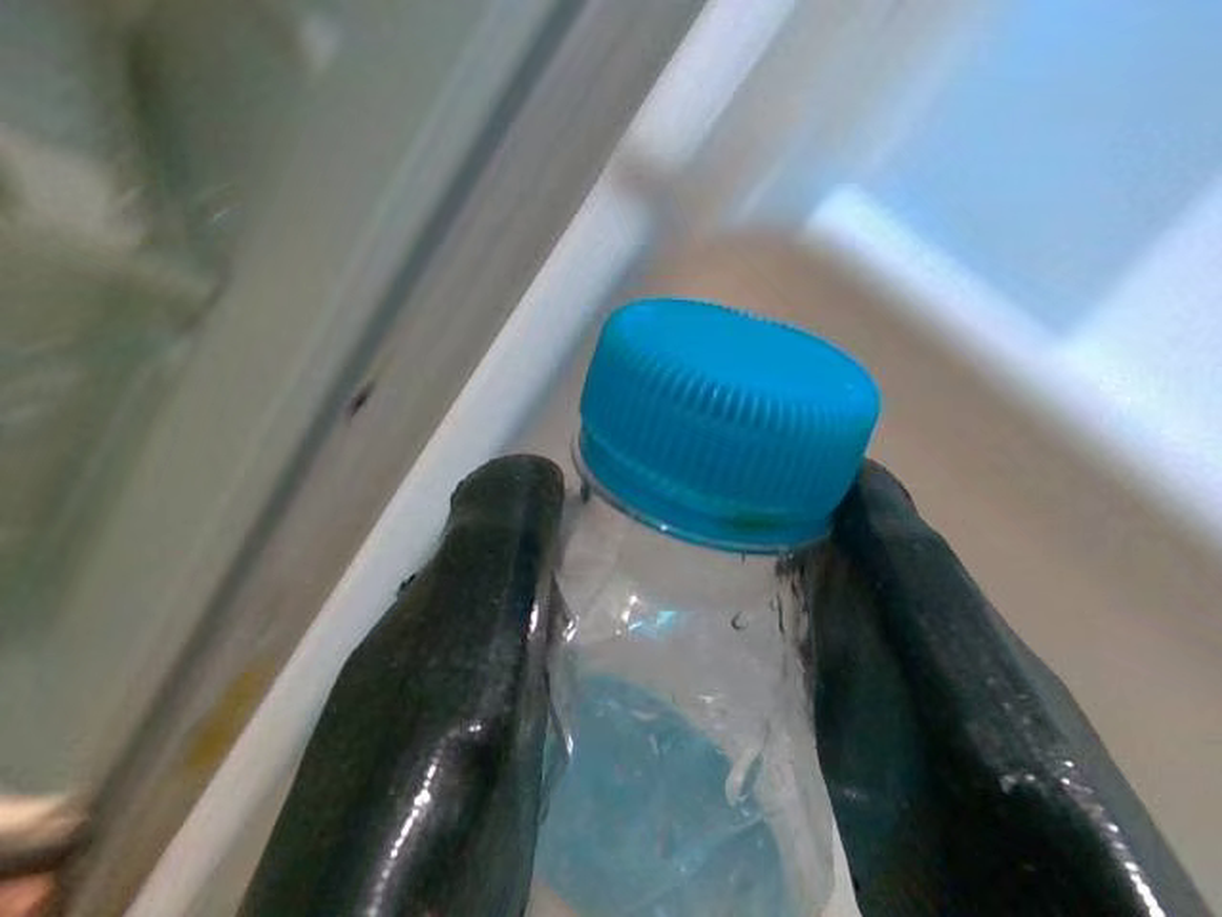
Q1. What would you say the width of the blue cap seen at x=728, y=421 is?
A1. 0.029 meters wide.

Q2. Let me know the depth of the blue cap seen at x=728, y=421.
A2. That's 0.071 meters.

